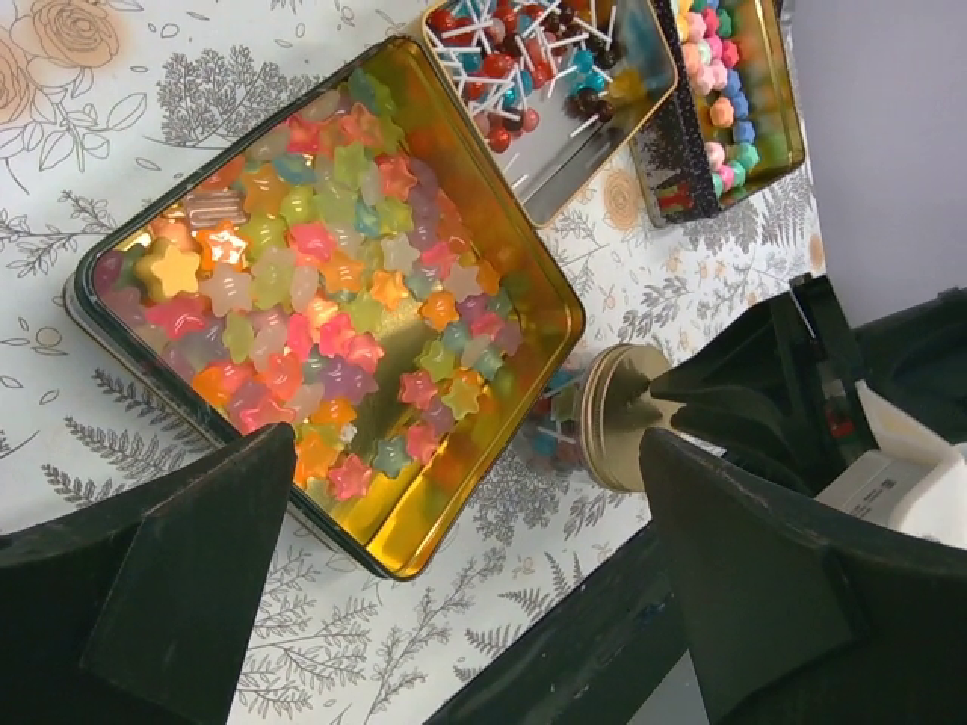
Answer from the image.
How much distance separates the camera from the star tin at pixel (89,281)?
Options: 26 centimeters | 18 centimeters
18 centimeters
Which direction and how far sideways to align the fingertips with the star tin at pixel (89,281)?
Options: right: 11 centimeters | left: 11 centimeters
left: 11 centimeters
